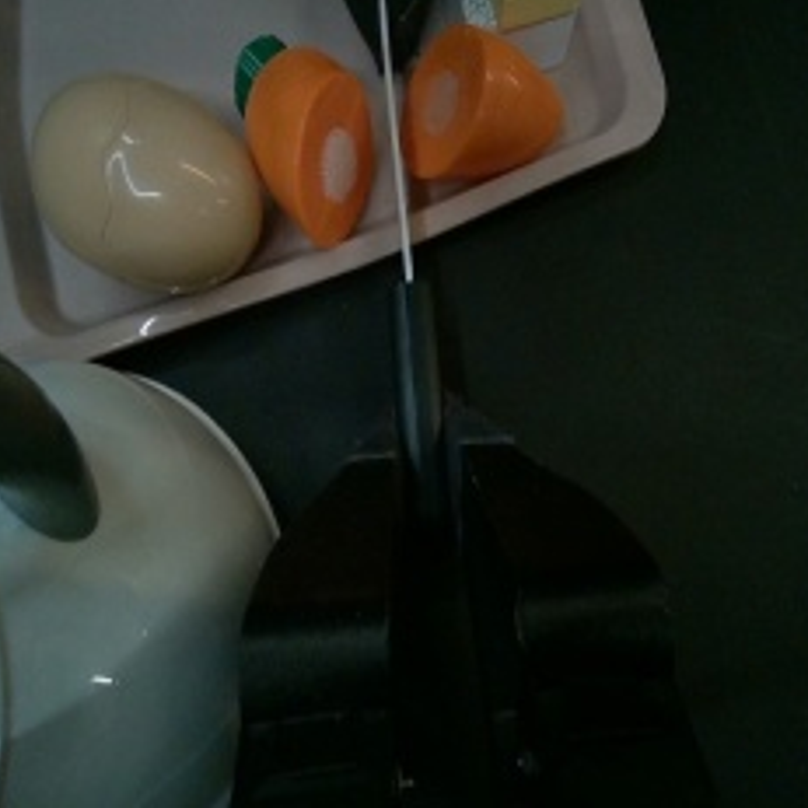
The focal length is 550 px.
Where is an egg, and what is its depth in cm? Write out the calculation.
Pixel: (152, 183)
Opposite edges: (33, 183), (257, 183)
Span in the image = 257 - 33 = 224 px
True span ≈ 6.0 cm
Distance from the camera = focal length × true span / span in the image = 550 × 6.0 / 224 = 14.7 cm
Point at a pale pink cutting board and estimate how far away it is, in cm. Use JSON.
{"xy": [71, 1], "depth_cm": 19.7}
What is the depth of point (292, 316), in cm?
17.5
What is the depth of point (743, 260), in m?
0.18
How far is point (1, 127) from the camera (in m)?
0.18
